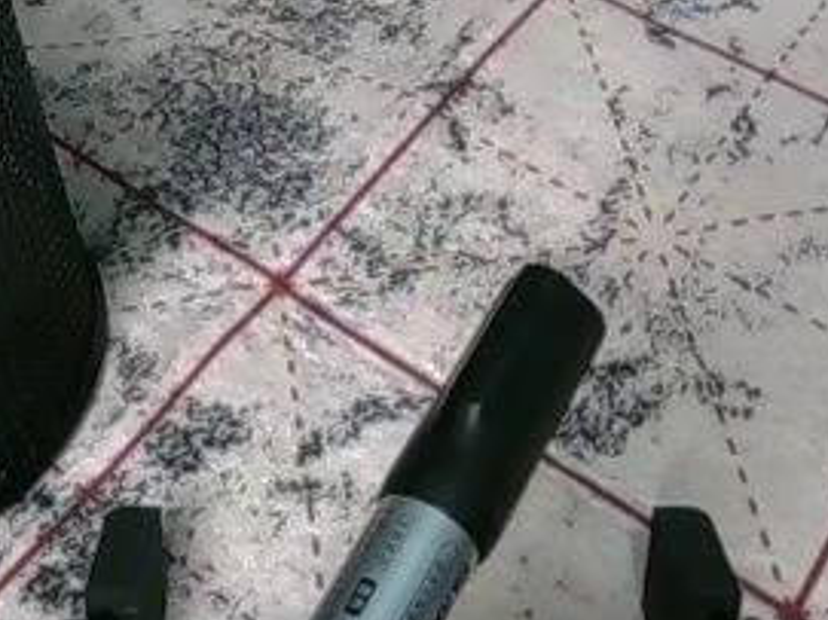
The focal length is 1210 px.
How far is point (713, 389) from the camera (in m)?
0.205
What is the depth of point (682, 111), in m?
0.246
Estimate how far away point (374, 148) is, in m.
0.241
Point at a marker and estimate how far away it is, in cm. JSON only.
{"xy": [456, 484], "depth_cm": 17.9}
